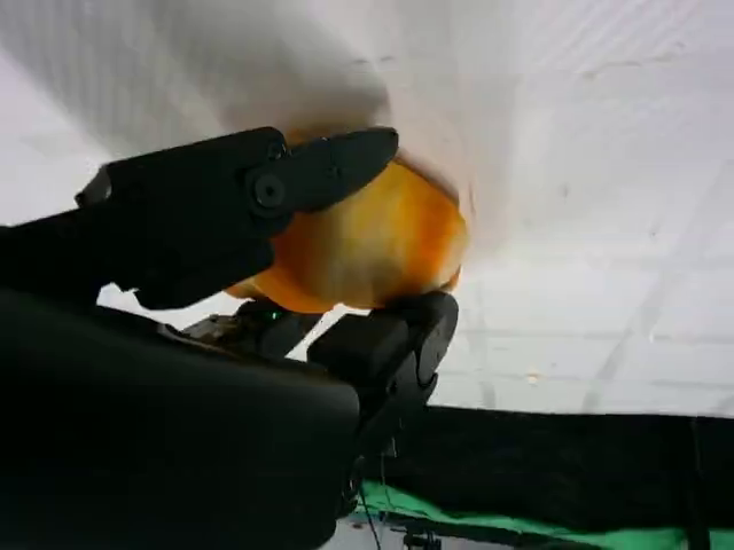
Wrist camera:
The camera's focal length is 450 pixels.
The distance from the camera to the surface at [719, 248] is 0.168 m.
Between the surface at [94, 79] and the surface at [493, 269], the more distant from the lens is the surface at [493, 269].
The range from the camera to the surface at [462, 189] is 0.169 m.
